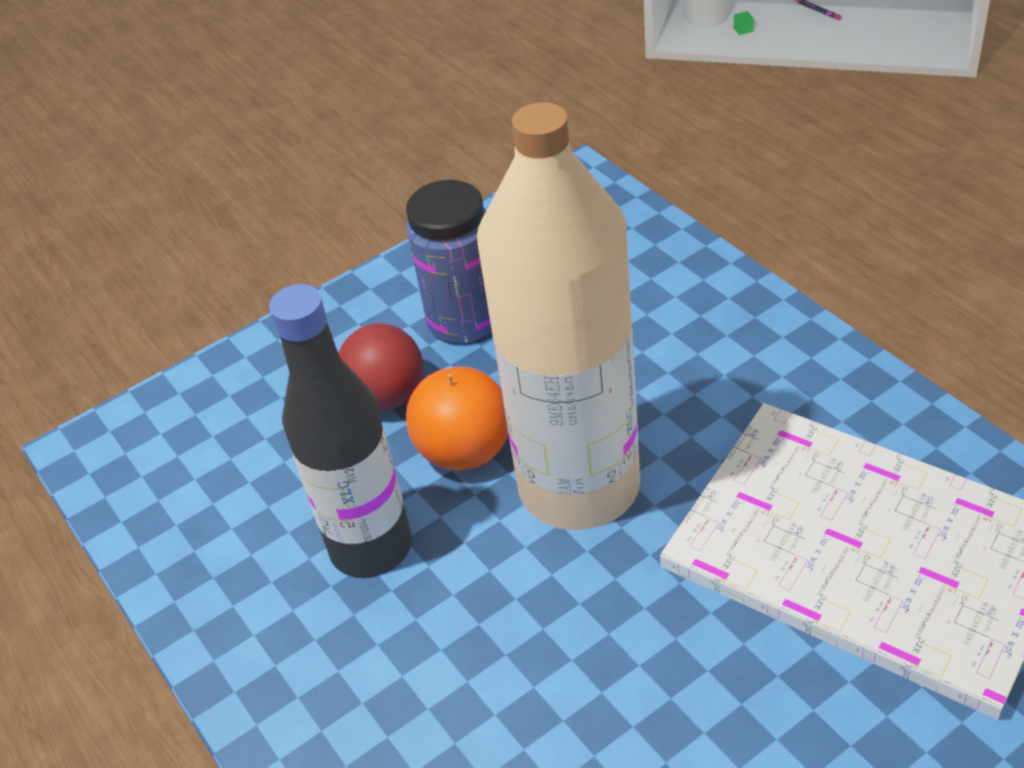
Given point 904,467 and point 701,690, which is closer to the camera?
point 701,690

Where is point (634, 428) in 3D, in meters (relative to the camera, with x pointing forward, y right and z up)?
(0.857, 0.082, -0.030)

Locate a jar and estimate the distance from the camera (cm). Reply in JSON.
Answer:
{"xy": [449, 259], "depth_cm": 96.0}

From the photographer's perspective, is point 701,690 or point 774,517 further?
point 774,517

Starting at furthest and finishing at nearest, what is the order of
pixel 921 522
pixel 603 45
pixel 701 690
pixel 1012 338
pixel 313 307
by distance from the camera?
pixel 603 45
pixel 1012 338
pixel 921 522
pixel 701 690
pixel 313 307

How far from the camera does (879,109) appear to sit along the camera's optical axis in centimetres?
225.4

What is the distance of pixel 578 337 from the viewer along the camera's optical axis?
756mm

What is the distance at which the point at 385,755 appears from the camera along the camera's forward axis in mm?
785

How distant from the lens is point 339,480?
0.80m

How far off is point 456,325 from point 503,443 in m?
0.13

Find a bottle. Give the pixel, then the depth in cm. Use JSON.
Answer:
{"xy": [562, 328], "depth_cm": 74.9}

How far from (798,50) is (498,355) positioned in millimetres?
1775

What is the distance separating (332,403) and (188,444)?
260 millimetres

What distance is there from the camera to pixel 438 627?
0.84 metres

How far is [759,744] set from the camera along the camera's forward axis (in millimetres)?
764

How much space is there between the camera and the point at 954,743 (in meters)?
0.75

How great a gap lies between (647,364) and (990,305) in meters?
1.09

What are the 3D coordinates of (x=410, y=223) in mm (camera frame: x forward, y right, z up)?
(957, -76, 120)

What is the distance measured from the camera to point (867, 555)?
0.83 metres
